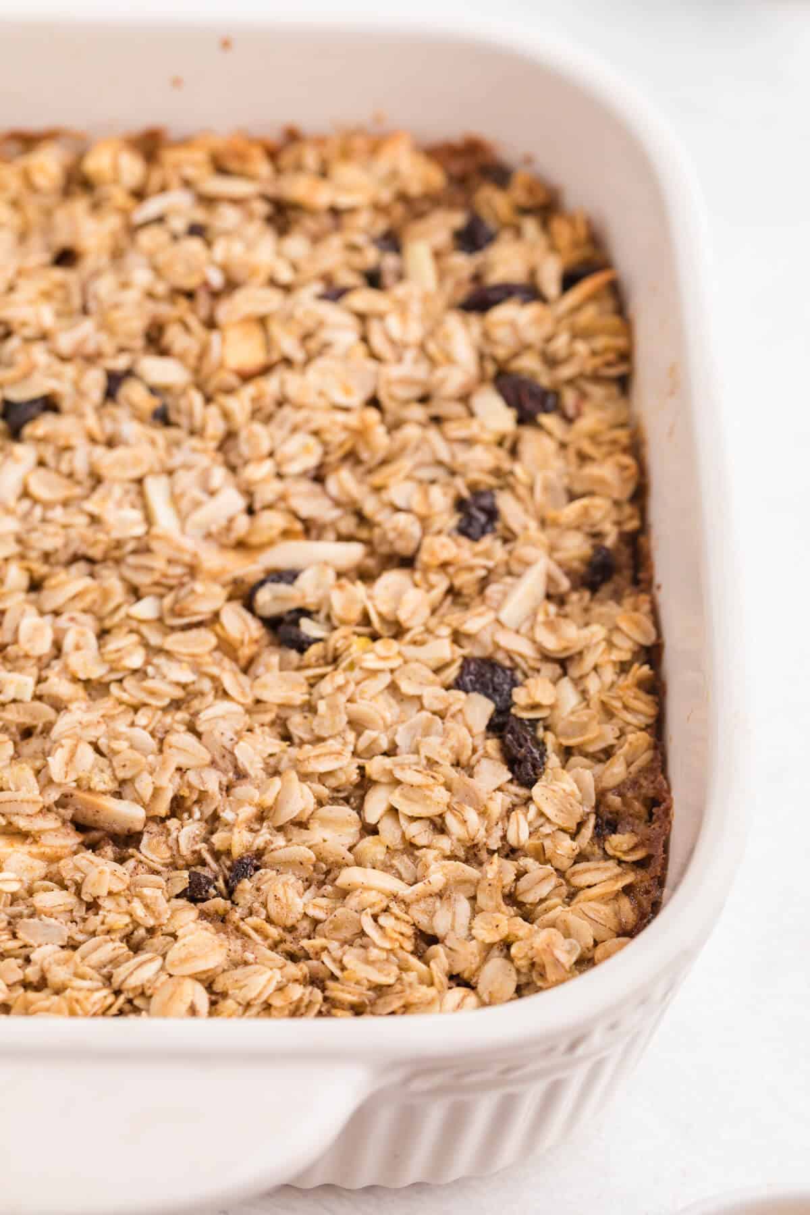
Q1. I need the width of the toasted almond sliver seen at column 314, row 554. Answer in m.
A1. 0.005

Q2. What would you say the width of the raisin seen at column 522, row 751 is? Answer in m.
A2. 0.007

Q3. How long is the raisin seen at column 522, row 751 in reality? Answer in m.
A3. 0.013

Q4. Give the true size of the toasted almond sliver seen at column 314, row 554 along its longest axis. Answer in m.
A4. 0.019

